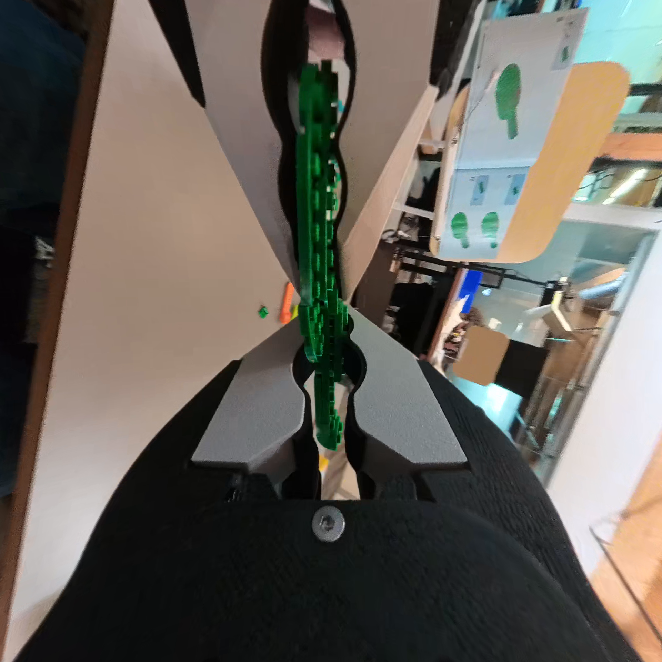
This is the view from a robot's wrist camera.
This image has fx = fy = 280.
Query: depth of the spot at (320, 184)
(Unit: inches) No need to be exact.
Result: 3
Query: Which one is less deep in the scene, the spot at (315, 468) or the spot at (597, 504)?
Result: spot at (315, 468)
Query: Not the pixel distance, the real one: how far is the spot at (141, 177) from the spot at (315, 468) in inches? No need to be exact.
Result: 11
Query: The spot at (141, 177) or the spot at (512, 418): which one is nearer the camera?
Result: spot at (141, 177)
Query: Estimate how far from the lens the spot at (496, 401) is. (Unit: inches) No need to be exact.
Result: 144
